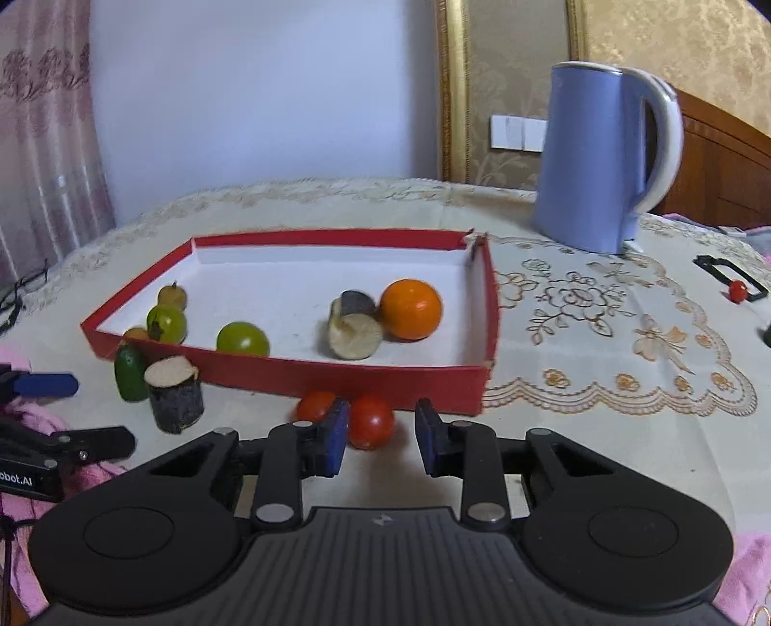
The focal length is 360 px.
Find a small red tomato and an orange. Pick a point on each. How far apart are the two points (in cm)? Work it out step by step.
Small red tomato: at (370, 420), depth ≈ 16.7 cm
Orange: at (410, 305), depth ≈ 22.8 cm
Difference across the image ≈ 6.2 cm
Depth difference = 22.8 - 16.7 = 6.1 cm
Straight-line distance = √(difference across the image² + depth difference²) = √(6.2² + 6.1²) = 8.7 cm
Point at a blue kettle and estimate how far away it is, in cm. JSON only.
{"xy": [595, 192], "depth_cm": 33.6}
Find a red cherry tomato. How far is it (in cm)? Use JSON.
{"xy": [312, 409], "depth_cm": 17.0}
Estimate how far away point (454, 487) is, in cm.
15.1
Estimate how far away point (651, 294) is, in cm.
28.1
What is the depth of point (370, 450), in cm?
17.1
